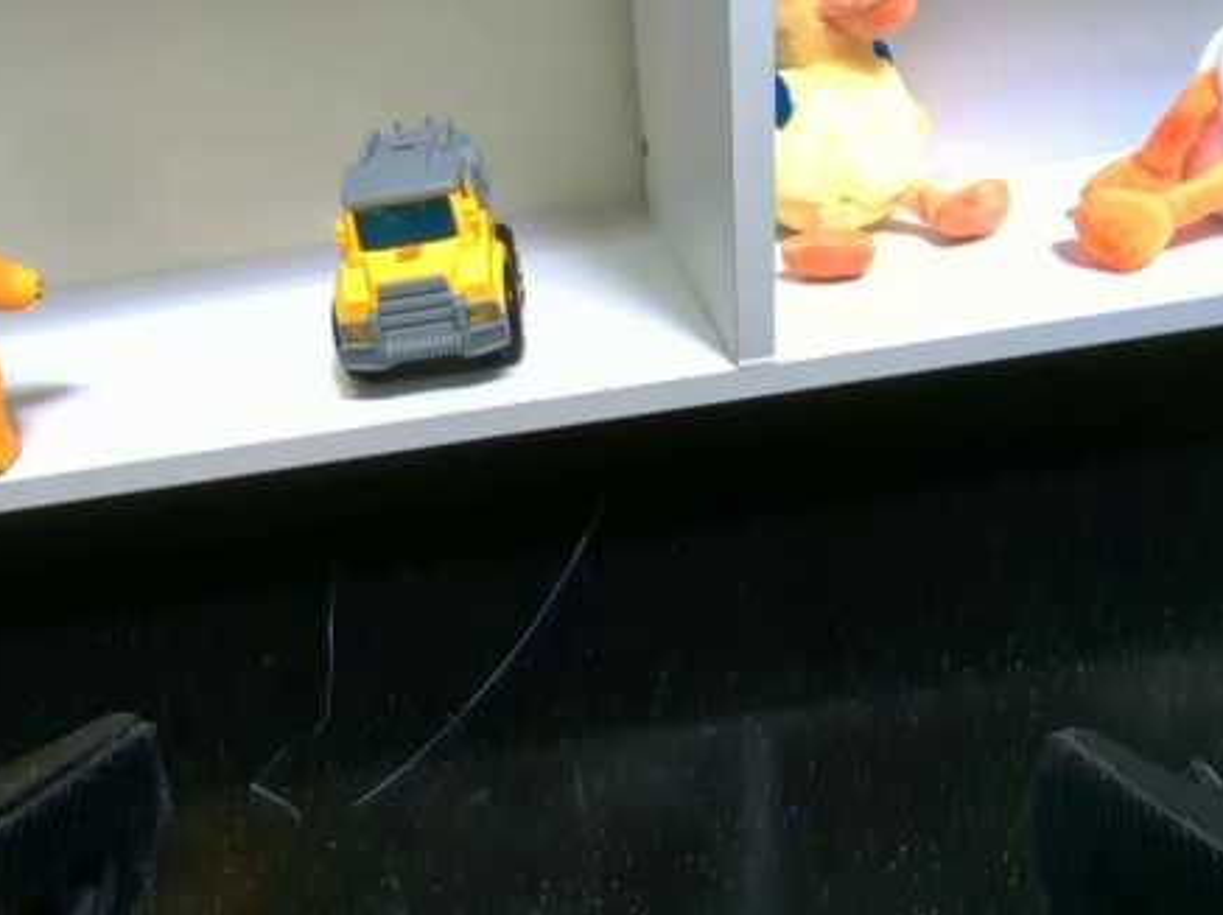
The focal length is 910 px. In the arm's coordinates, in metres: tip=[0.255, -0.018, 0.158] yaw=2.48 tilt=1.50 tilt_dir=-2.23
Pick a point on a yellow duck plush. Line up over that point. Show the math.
Yellow duck plush: at (854, 127)
Spot straight below the gripper: below the image
Error right in the image: about 0.103 m
Error up in the image: about 0.309 m
Image right, in the arm's axes = (cos(yaw), sin(yaw)) = (cos(2.48), sin(2.48)) = (-0.789, 0.614)
Image up, in the arm's axes = (-sin(yaw), cos(yaw)) = (-0.614, -0.789)
Move = error right * image right + error up * image up = 0.103 * (-0.789, 0.614) + 0.309 * (-0.614, -0.789) = (-0.271, -0.181) m
Goal = tip + move = (0.255, -0.018) + (-0.271, -0.181) = (-0.016, -0.199) m
Length of the move = sqrt((-0.271)^2 + (-0.181)^2) = 0.326 m
Already lined up (within 0.02 m)? 0.326 >= 0.02, so no
